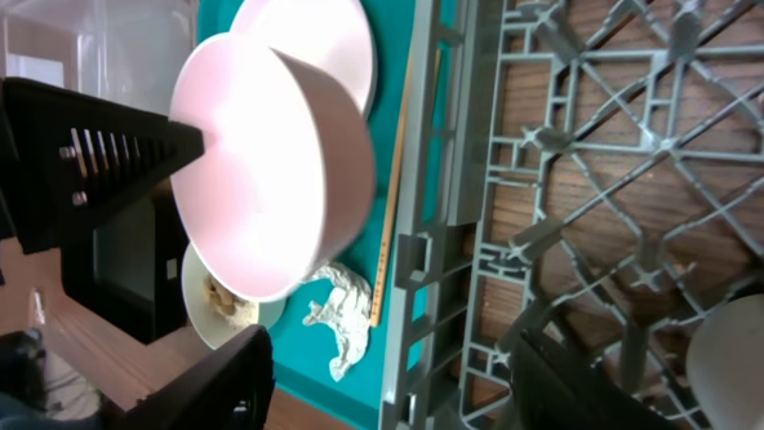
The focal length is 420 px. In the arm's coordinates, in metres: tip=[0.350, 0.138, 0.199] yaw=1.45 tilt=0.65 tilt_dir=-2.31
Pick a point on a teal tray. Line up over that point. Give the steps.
Teal tray: pixel (361, 385)
Spot straight below the gripper: (527, 255)
Error right in the picture ≈ -0.159 m
Error up in the picture ≈ -0.147 m
Picture right, in the arm's axes = (cos(yaw), sin(yaw)) = (cos(1.45), sin(1.45)) = (0.121, 0.993)
Picture up, in the arm's axes = (-sin(yaw), cos(yaw)) = (-0.993, 0.121)
Move = error right × picture right + error up × picture up = -0.159 × (0.121, 0.993) + (-0.147) × (-0.993, 0.121) = (0.127, -0.176) m
New position = tip + move = (0.350, 0.138) + (0.127, -0.176) = (0.477, -0.038) m
Length of the move = √(0.127² + (-0.176)²) = 0.217 m
Already lined up (within 0.02 m)? 0.217 ≥ 0.02, so no
